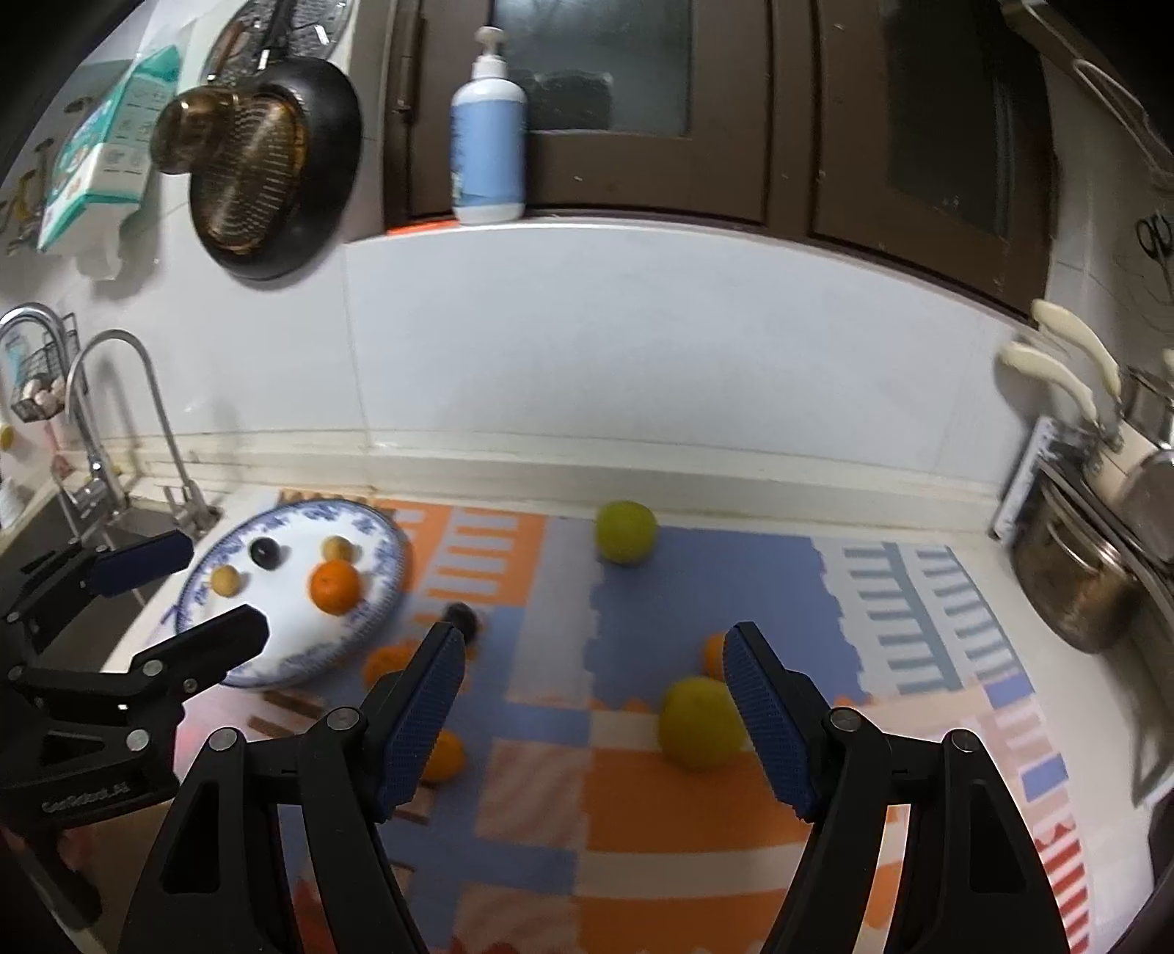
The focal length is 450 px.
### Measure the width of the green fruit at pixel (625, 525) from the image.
4.6 centimetres

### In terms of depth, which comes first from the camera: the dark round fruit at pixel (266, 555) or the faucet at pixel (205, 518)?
the dark round fruit

